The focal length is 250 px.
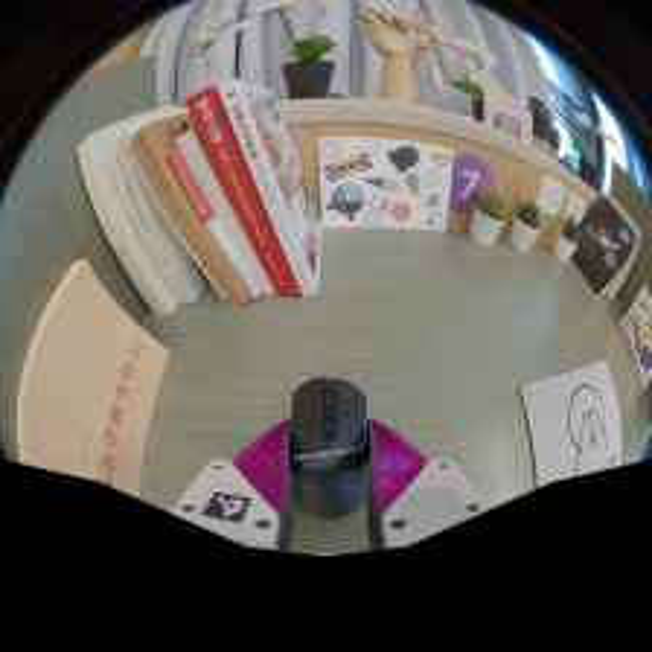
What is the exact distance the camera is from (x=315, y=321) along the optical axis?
26.6cm

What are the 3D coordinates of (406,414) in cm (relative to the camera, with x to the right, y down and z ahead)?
(6.7, 7.6, 19.9)

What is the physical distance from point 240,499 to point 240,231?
0.217m

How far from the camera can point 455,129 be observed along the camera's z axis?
254 millimetres

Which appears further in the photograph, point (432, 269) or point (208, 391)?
point (432, 269)

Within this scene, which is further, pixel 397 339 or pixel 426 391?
pixel 397 339

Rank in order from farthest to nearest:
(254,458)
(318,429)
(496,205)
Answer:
(496,205) > (318,429) > (254,458)

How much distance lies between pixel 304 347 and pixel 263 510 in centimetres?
18.3

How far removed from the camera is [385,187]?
335 mm

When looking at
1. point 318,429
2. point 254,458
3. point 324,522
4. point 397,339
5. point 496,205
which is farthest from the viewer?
point 496,205

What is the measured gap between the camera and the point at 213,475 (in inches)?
3.36

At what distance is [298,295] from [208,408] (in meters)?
0.156

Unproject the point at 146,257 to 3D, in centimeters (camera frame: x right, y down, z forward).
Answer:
(-20.1, -7.6, 22.5)

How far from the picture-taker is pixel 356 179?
328 mm

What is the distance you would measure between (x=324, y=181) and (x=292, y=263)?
17.3 cm

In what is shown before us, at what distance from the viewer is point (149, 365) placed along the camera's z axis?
21.5 centimetres

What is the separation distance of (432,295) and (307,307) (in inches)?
5.83

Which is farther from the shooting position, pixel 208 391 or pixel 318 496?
pixel 208 391

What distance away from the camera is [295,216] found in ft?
0.783

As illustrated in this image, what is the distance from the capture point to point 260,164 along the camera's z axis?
0.167 metres

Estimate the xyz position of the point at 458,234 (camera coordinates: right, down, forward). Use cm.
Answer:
(22.6, -15.6, 37.5)

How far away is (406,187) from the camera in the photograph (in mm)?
333

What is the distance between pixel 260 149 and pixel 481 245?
14.58 inches
